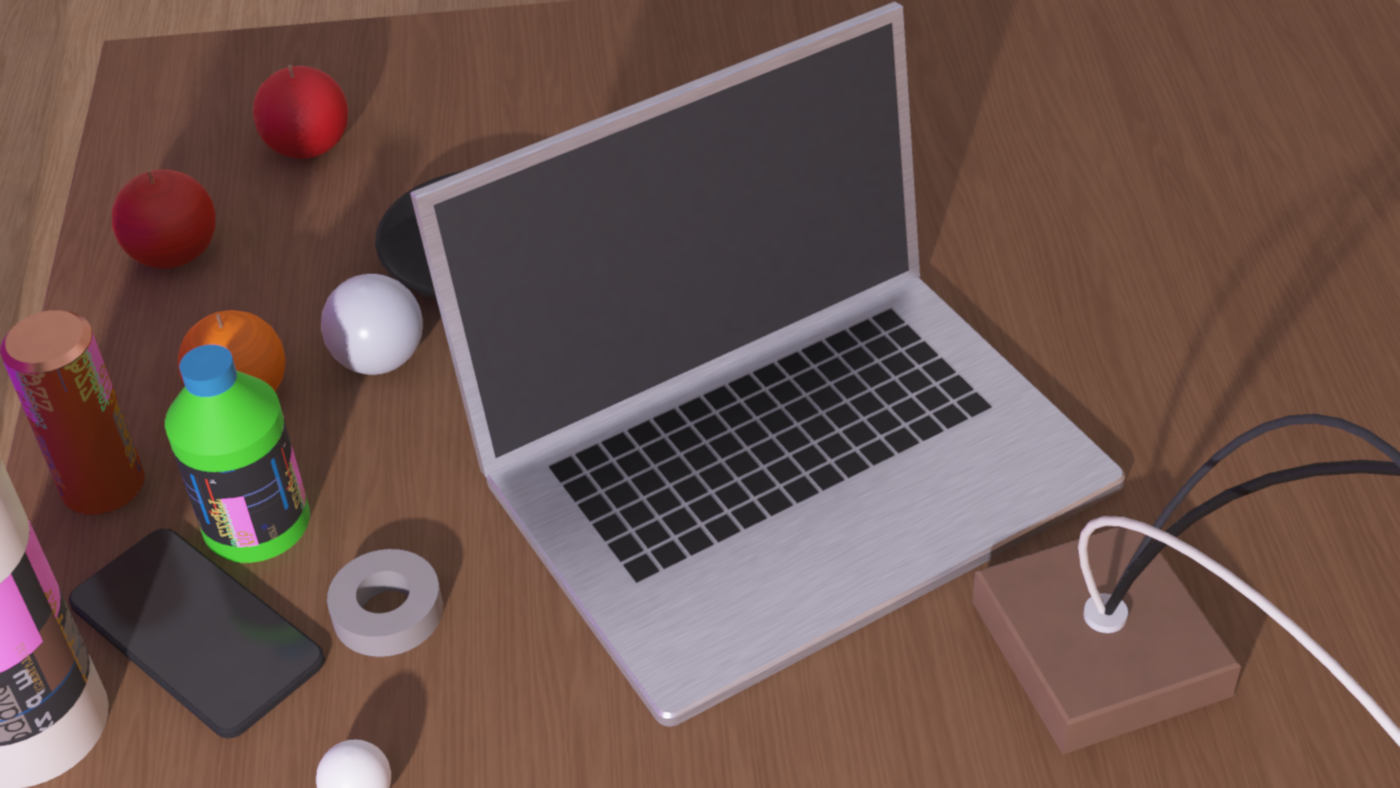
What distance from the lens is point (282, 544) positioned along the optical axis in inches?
45.48

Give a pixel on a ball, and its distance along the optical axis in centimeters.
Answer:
(371, 324), 122.0 centimeters

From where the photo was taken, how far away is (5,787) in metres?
1.05

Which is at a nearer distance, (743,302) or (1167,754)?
(1167,754)

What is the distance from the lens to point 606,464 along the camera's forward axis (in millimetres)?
1184

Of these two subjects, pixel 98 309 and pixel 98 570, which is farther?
pixel 98 309

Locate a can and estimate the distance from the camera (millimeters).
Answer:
(73, 411), 1119 millimeters

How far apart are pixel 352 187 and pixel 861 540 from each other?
513 mm

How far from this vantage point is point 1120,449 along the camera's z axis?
1.19 meters

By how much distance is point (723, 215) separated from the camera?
1.18 meters

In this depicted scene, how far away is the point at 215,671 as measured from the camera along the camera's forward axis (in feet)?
3.57

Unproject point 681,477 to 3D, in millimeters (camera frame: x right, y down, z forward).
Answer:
(-12, 52, 1173)

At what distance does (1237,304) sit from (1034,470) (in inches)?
8.81

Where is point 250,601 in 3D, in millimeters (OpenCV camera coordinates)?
(-268, 124, 1123)

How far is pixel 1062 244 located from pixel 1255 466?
0.769 feet

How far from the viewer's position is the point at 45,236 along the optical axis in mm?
2360

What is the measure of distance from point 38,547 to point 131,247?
38.2 cm

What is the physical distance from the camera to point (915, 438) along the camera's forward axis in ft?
3.90

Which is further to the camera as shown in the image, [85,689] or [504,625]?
[504,625]
